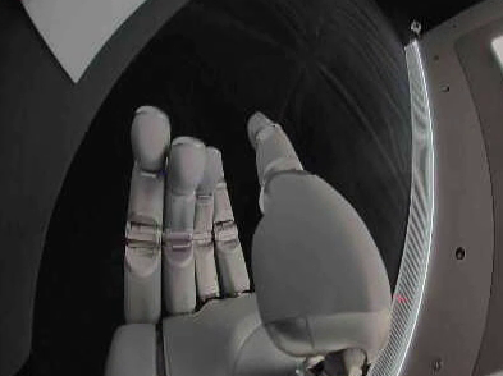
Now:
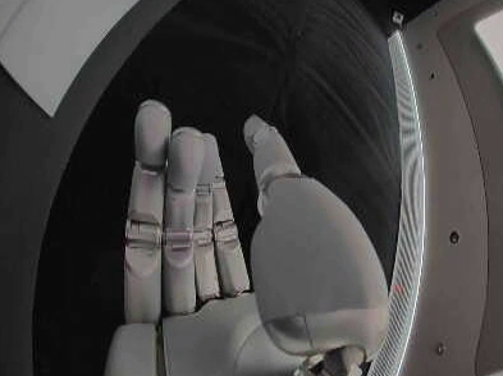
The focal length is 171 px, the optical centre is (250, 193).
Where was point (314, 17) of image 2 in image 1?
[331, 18]
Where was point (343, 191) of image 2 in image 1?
[353, 194]
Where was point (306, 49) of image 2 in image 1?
[323, 49]
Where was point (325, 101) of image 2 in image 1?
[340, 103]
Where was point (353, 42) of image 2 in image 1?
[370, 47]
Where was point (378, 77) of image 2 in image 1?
[393, 83]
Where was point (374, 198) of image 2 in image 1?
[383, 205]
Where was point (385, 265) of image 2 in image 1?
[390, 271]
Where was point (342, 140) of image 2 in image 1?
[354, 143]
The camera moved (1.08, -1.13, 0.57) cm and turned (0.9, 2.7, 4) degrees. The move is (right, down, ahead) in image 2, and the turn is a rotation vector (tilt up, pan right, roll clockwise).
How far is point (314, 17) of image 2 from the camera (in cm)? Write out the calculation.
Same point in image 1: (331, 18)
Lens distortion: too large to triangulate
Depth by eye ~ 92.6 cm
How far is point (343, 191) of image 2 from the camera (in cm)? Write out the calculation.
Same point in image 1: (353, 194)
Lens distortion: too large to triangulate
Depth by eye ~ 85.1 cm
